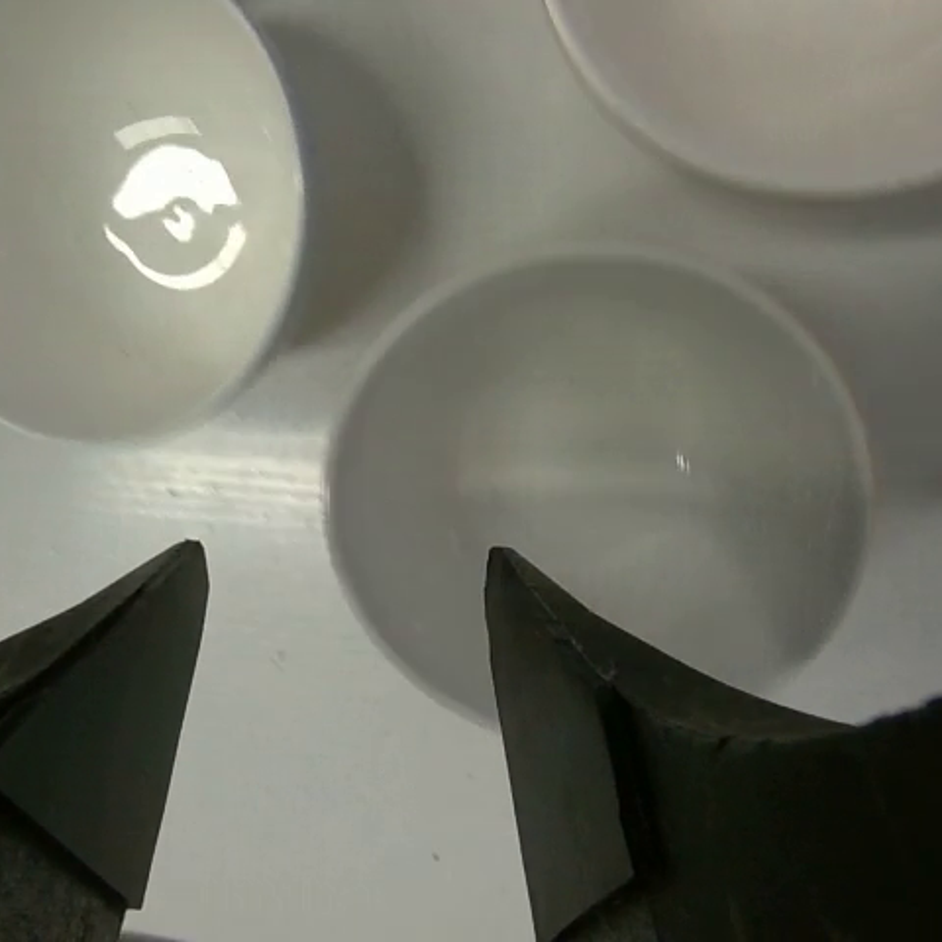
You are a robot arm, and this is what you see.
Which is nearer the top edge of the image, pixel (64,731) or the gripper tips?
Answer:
the gripper tips
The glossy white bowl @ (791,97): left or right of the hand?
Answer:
right
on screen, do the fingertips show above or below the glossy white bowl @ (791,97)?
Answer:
below
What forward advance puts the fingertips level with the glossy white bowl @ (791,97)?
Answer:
0.107 m
